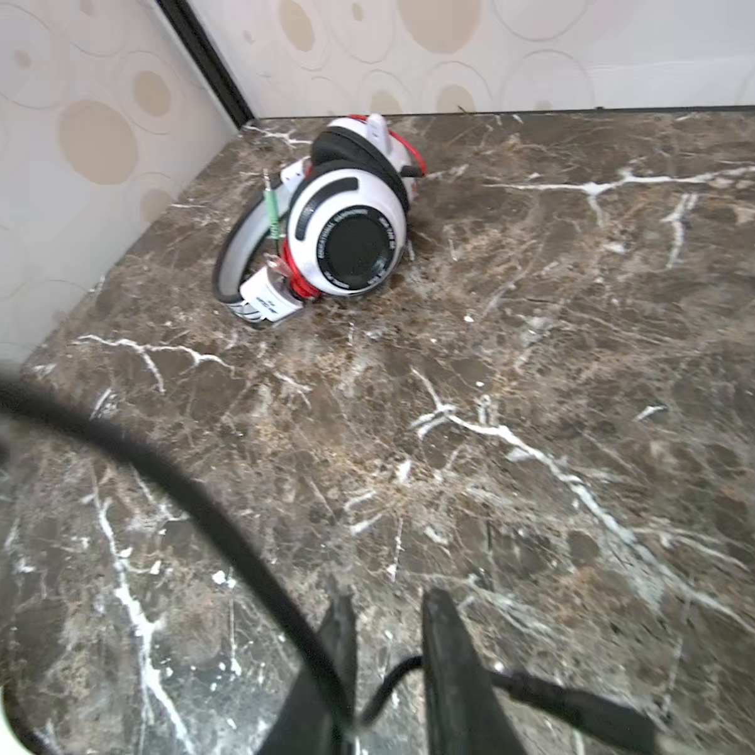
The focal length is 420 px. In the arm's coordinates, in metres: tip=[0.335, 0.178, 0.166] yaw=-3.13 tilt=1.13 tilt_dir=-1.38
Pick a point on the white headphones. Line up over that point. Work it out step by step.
White headphones: pixel (348, 192)
Going straight down, the gripper lands at: (496, 662)
Error right in the picture ≈ -0.054 m
Error up in the picture ≈ 0.276 m
Picture right, in the arm's axes = (cos(yaw), sin(yaw)) = (cos(-3.13), sin(-3.13)) = (-1.000, -0.012)
Picture up, in the arm's axes = (-sin(yaw), cos(yaw)) = (0.012, -1.000)
Move = error right × picture right + error up × picture up = -0.054 × (-1.000, -0.012) + 0.276 × (0.012, -1.000) = (0.057, -0.275) m
Goal = tip + move = (0.335, 0.178) + (0.057, -0.275) = (0.392, -0.097) m
Length of the move = √(0.057² + (-0.275)²) = 0.281 m
Lined up already (within 0.02 m)? 0.281 ≥ 0.02, so no
